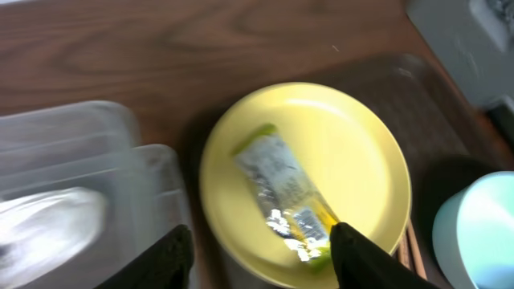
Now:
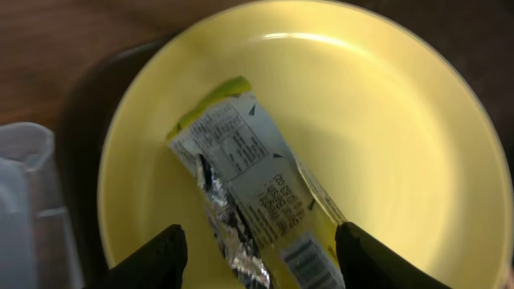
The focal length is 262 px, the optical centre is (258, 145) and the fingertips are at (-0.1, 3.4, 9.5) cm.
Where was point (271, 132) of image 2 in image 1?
[287, 154]
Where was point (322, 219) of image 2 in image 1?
[314, 200]
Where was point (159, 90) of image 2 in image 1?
[228, 129]
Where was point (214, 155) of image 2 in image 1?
[259, 165]
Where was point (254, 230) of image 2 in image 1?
[279, 202]
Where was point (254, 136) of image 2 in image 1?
[280, 157]
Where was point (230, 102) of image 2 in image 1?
[265, 138]
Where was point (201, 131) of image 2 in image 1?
[252, 153]
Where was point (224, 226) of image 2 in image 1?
[265, 201]
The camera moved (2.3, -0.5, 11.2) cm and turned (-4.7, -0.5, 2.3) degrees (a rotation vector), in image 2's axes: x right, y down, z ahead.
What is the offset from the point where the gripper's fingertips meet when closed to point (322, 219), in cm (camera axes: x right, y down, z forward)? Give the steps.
Same point in image 1: (314, 200)
Lens distortion: small
Without the rotation = (314, 200) rotated by (4.7, 0.5, -2.3) degrees = (317, 176)
Disparity in y = 176 - 219 = -43 px
Pixels from centre = 176 - 145 = 31 px
Depth = (focal length × move down - pixels from centre × move ahead) / disparity = (262 × (-0.5) - 31 × 11.2) / (-43) = (-131 - 347.2) / (-43) = -478.2 / (-43) = 11.1 cm
Right of the camera = (x - centre x) × depth / focal length = (322 - 258) × 11.1 / 262 = 2.7 cm
Down from the camera = (y - centre y) × depth / focal length = (219 - 145) × 11.1 / 262 = 3.1 cm
Offset = (right, down, depth) - fingertips = (2.7, 3.1, 11.1) - (-0.1, 3.4, 9.5) = (2.8, -0.3, 1.6) cm
Between the fingers? no
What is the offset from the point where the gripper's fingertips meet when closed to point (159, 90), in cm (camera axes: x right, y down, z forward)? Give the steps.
Same point in image 1: (228, 129)
Lens distortion: small
Without the rotation = (228, 129) rotated by (4.7, 0.5, -2.3) degrees = (229, 108)
Disparity in x = 229 - 159 = 70 px
Pixels from centre = 229 - 258 = -29 px
Depth = (focal length × move right - pixels from centre × move ahead) / disparity = (262 × 2.3 - (-29) × 11.2) / 70 = (602.6 - (-324.8)) / 70 = 927.4 / 70 = 13.2 cm
Right of the camera = (x - centre x) × depth / focal length = (159 - 258) × 13.2 / 262 = -5.0 cm
Down from the camera = (y - centre y) × depth / focal length = (90 - 145) × 13.2 / 262 = -2.8 cm
Offset = (right, down, depth) - fingertips = (-5.0, -2.8, 13.2) - (-0.1, 3.4, 9.5) = (-4.9, -6.2, 3.7) cm
Between the fingers? no
